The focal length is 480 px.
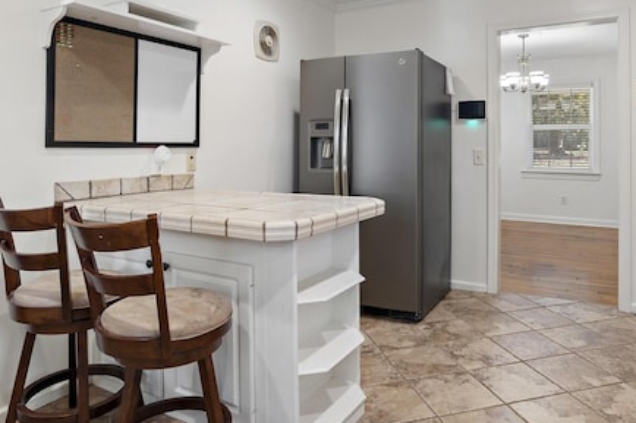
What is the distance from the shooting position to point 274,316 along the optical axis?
181 cm

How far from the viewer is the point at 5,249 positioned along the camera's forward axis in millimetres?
1827

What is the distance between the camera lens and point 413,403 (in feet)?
7.44

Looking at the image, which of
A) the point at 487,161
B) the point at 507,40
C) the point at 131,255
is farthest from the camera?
the point at 507,40

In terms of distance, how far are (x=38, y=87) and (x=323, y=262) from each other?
1.51m

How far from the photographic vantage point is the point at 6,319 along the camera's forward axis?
87.1 inches

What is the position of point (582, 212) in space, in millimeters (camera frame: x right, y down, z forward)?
(3841, 23, 6761)

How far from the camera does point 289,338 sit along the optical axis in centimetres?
179

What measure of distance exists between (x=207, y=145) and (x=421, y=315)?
182 cm

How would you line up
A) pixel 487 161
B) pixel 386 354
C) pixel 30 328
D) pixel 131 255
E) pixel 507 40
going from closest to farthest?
pixel 30 328 → pixel 131 255 → pixel 386 354 → pixel 487 161 → pixel 507 40

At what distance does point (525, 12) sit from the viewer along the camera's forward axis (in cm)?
350

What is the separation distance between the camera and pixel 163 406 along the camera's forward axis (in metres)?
1.96

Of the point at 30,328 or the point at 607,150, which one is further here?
the point at 607,150

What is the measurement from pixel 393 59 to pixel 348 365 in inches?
79.3

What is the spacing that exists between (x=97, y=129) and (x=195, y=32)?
0.73 m

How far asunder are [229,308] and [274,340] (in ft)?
0.79

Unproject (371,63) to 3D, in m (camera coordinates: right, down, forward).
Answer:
(0.37, -1.03, 3.26)

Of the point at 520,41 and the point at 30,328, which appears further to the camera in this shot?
the point at 520,41

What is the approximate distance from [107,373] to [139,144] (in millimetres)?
1182

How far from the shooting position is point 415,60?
311 centimetres

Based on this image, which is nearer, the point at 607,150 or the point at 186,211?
the point at 186,211

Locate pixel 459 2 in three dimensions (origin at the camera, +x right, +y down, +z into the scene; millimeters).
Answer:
(1152, -1705, 3745)

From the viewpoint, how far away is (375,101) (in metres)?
3.27
